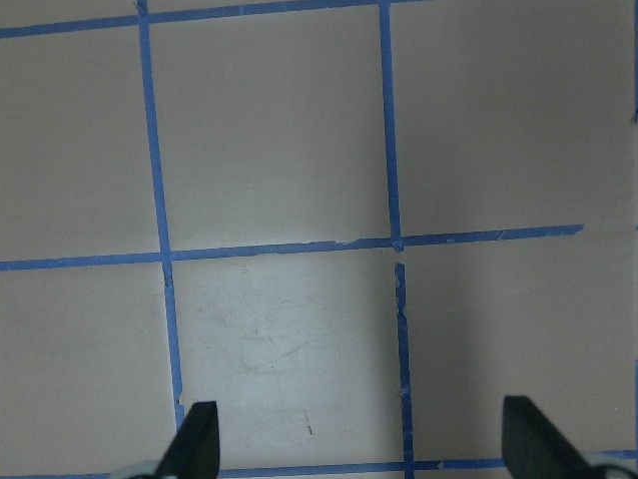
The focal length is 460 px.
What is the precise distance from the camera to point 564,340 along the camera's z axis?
1.559ft

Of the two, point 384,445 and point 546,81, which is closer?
point 546,81

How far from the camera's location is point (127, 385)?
0.500 metres

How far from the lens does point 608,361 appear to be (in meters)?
0.475

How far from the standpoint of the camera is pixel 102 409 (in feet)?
1.653

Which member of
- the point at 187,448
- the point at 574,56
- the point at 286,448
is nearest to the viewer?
the point at 187,448

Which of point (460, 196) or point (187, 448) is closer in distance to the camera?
point (187, 448)

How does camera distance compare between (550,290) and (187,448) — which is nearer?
(187,448)

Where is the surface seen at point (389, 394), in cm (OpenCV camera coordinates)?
(7.4, 16.3, 48.8)

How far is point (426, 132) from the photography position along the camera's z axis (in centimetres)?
46.5

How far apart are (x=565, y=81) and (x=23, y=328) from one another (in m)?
0.616

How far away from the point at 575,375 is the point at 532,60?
32.2 centimetres

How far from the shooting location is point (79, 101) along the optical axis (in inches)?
18.81

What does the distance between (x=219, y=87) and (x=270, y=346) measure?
271 millimetres

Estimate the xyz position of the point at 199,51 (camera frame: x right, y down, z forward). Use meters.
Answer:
(-0.120, -0.189, 0.468)

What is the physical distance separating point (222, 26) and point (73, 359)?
1.256ft

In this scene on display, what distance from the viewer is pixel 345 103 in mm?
466

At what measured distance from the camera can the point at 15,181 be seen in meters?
0.488

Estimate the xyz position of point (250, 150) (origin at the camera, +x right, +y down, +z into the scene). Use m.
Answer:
(-0.069, -0.090, 0.474)

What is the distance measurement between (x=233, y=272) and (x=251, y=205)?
72 millimetres

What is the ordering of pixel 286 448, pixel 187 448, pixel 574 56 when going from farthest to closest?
pixel 286 448
pixel 574 56
pixel 187 448

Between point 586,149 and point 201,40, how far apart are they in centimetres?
39.8

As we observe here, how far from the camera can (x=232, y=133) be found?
1.554ft
